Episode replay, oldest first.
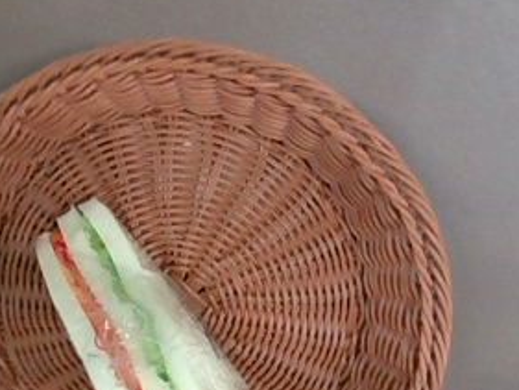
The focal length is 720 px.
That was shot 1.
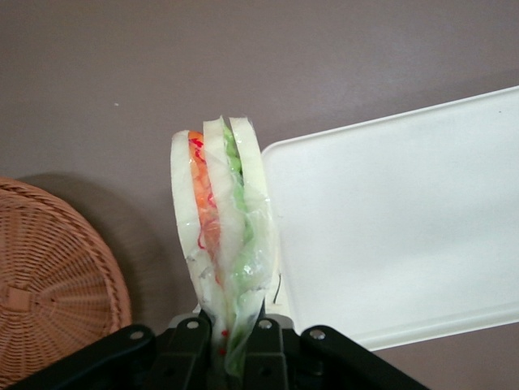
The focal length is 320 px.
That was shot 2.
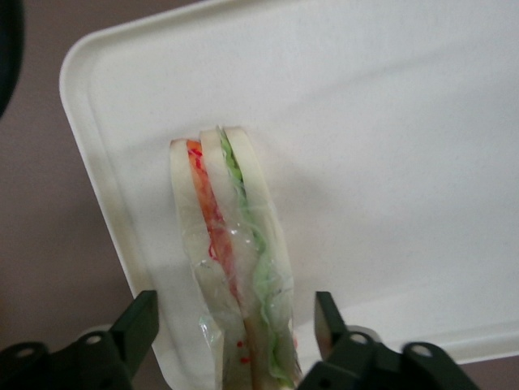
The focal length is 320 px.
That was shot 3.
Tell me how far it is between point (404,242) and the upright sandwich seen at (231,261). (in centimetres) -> 13 cm
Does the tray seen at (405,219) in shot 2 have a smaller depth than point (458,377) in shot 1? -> Yep
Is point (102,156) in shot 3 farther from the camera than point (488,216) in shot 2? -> Nope
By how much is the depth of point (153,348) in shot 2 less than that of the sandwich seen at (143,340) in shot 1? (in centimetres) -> 22 cm
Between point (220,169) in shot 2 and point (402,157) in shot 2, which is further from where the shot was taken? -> Point (402,157) in shot 2
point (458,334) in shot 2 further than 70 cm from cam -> Nope
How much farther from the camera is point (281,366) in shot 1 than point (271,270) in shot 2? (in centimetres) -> 28 cm
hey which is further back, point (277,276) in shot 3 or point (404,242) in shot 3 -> Point (404,242) in shot 3
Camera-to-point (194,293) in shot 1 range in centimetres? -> 40 cm
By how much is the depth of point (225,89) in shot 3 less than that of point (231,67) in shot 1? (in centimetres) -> 15 cm
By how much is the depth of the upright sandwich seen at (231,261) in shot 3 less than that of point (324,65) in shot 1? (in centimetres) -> 26 cm
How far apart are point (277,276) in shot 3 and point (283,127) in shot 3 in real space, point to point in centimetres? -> 10 cm
